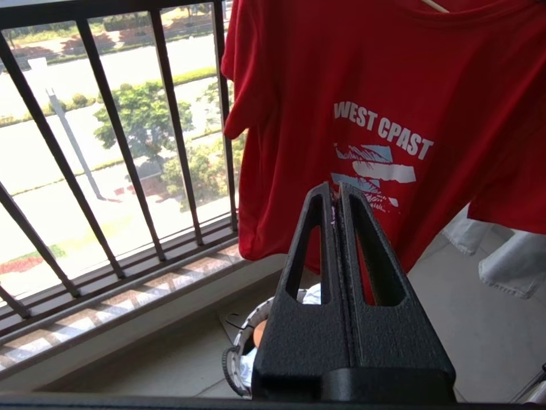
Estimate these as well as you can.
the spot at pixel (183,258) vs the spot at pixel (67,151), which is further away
the spot at pixel (183,258)
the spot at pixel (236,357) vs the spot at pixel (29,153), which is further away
the spot at pixel (236,357)
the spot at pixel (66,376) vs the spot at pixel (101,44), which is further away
the spot at pixel (66,376)
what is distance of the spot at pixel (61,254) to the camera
about 871mm
